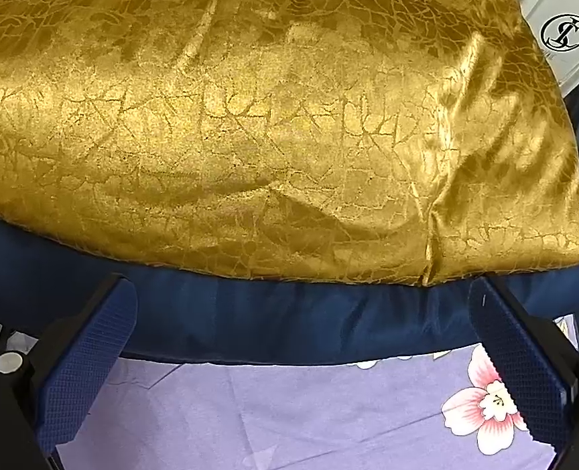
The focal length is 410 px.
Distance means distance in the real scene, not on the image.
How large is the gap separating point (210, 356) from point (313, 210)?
103 millimetres

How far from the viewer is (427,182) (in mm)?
210

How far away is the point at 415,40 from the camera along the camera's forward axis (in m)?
0.200

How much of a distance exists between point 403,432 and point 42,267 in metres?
0.427

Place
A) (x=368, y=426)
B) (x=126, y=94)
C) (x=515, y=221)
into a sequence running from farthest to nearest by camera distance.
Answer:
1. (x=368, y=426)
2. (x=515, y=221)
3. (x=126, y=94)

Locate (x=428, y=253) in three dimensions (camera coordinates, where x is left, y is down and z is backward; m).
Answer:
(-0.079, 0.012, -0.227)

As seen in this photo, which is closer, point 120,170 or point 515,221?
point 120,170

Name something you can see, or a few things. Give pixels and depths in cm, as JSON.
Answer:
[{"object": "purple floral sheet", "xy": [302, 460], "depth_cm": 42.3}]

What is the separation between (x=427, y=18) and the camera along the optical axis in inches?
8.37

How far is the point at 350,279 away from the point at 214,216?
7.9cm

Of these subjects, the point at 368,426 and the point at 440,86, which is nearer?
the point at 440,86

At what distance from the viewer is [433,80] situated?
0.664 feet

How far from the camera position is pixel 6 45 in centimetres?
15.8

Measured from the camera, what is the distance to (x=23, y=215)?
0.175 metres

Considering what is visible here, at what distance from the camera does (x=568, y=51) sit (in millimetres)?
812

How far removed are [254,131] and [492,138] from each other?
15.1 centimetres

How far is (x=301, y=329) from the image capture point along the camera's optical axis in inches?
8.60

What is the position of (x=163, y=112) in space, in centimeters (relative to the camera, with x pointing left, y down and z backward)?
(5.5, -5.1, -16.5)
